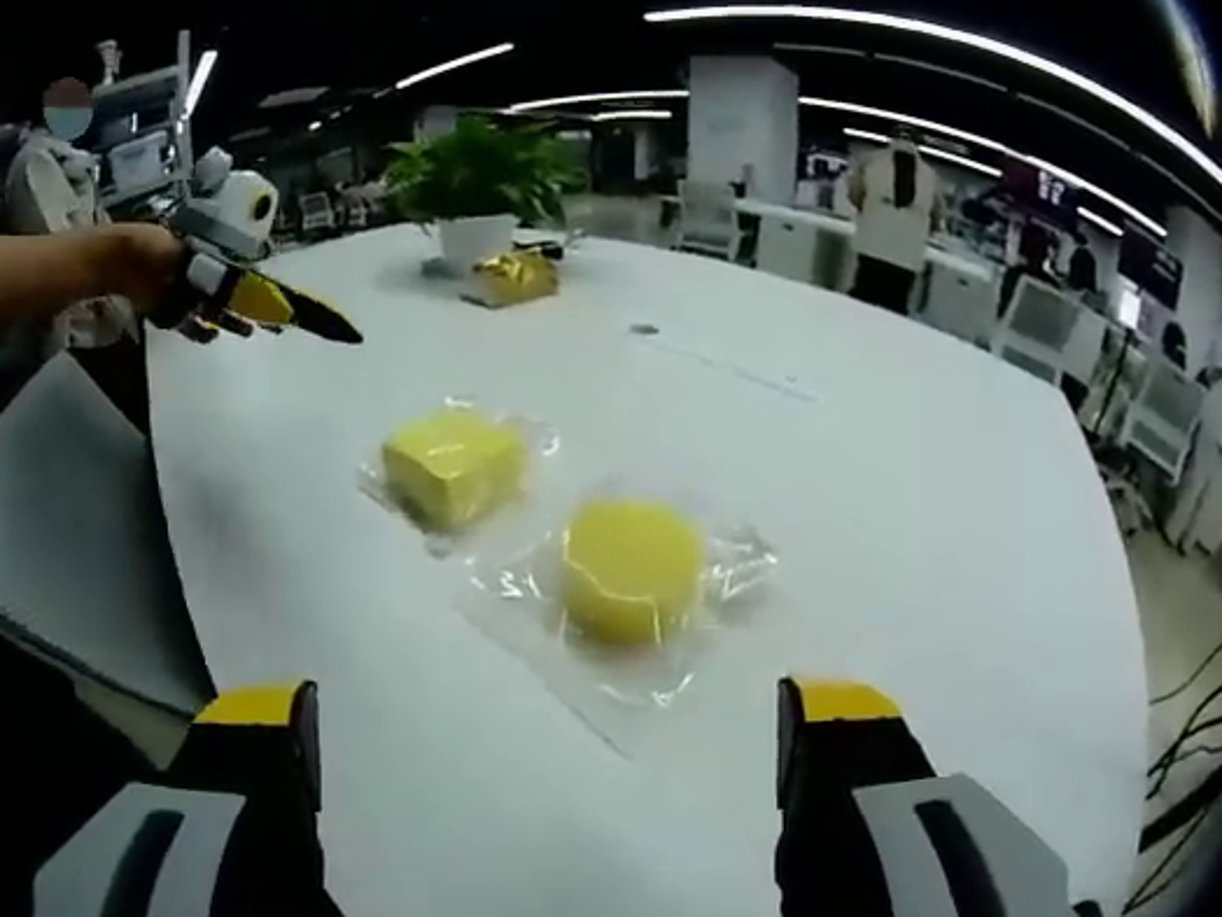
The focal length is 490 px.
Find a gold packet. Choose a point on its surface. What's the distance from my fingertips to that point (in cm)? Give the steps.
Where the fingertips would meet: at (586, 672), depth: about 12.8 cm
Gold packet: at (516, 276), depth: about 72.7 cm
Forward = object depth - fingertip depth = 72.7 - 12.8 = 59.9 cm
Right of the fingertips: about -5.6 cm
Down from the fingertips: about -35.8 cm
Distance = sqrt(forward^2 + right^2 + down^2) = sqrt(59.9^2 + (-5.6)^2 + (-35.8)^2) = 70.0 cm
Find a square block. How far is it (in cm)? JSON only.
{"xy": [448, 458], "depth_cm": 32.6}
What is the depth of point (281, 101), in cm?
389.6
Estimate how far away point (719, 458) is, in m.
0.391
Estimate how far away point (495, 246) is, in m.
0.857
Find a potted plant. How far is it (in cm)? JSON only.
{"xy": [479, 171], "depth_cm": 75.1}
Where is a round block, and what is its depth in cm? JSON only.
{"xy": [630, 568], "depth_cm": 24.8}
